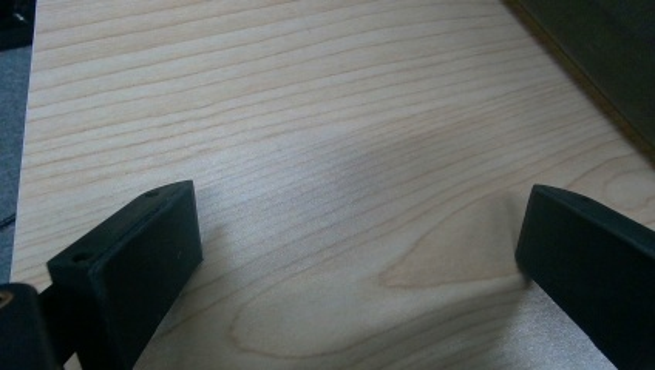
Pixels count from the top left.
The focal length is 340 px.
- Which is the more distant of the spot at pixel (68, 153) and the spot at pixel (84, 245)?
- The spot at pixel (68, 153)
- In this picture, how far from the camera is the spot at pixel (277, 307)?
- 9.2 centimeters
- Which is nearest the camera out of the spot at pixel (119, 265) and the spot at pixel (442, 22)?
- The spot at pixel (119, 265)
